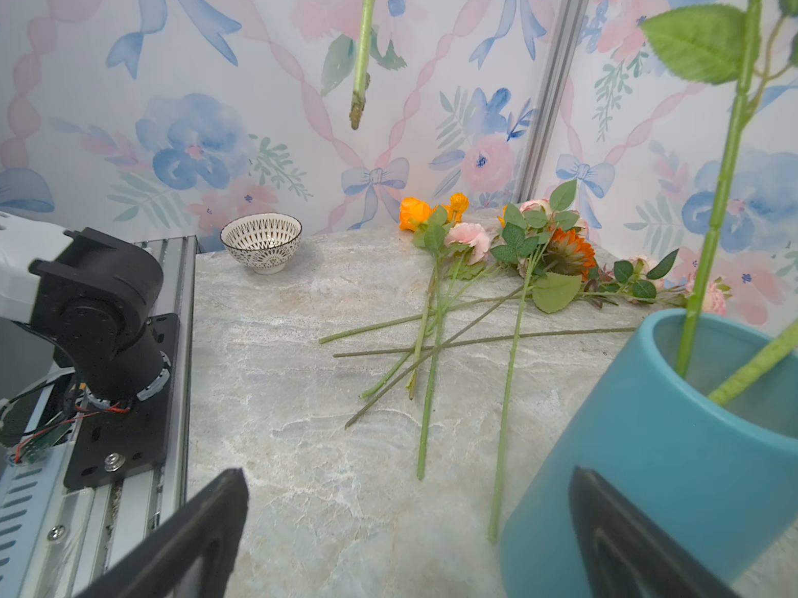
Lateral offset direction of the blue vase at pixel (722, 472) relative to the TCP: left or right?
right
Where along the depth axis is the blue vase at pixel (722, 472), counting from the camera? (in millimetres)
119
